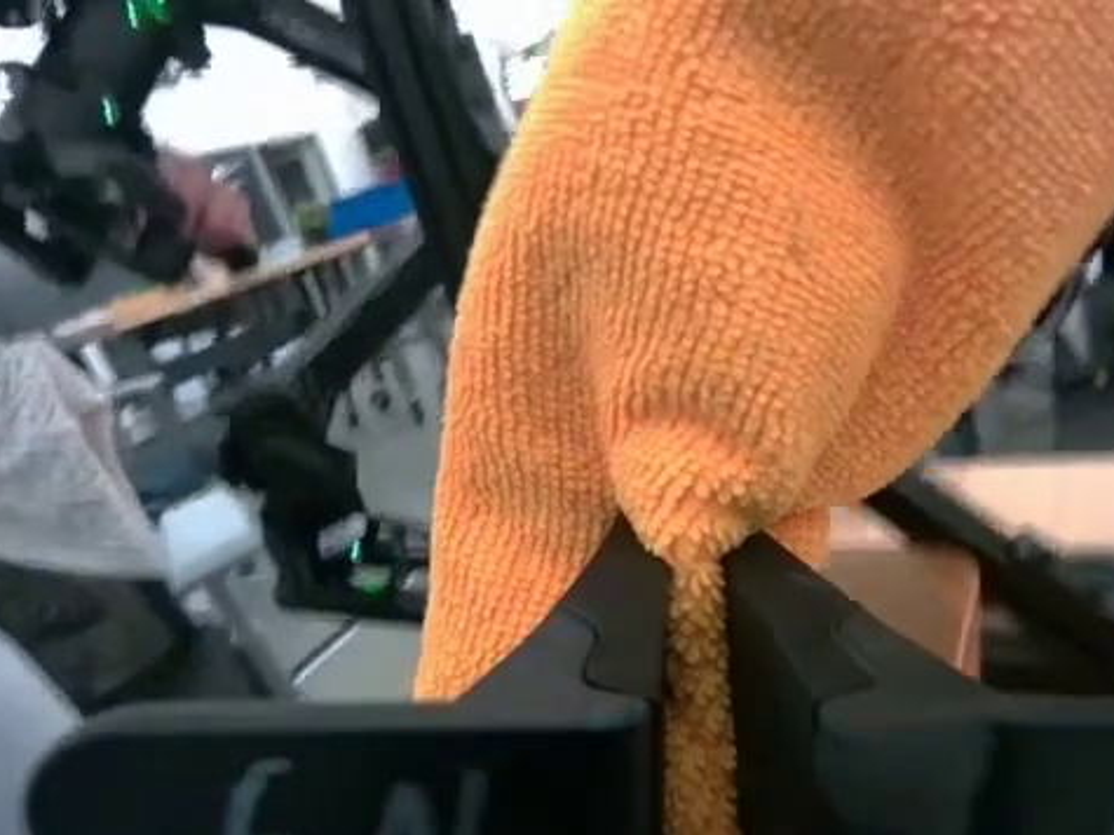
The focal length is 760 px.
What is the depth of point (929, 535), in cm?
29.5
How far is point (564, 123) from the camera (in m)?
0.09
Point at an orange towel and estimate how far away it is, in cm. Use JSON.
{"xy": [814, 184], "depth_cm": 9.0}
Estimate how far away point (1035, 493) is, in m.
0.40
